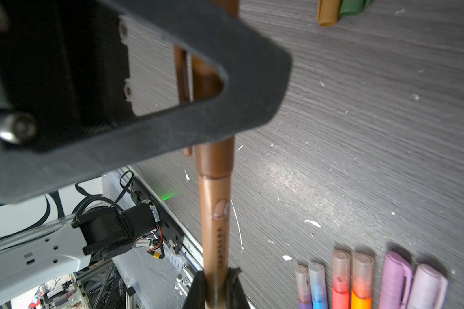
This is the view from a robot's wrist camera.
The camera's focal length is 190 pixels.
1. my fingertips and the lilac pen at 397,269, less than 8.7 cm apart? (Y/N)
N
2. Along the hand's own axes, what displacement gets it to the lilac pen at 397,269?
right: 14.4 cm, down: 4.8 cm, forward: 4.1 cm
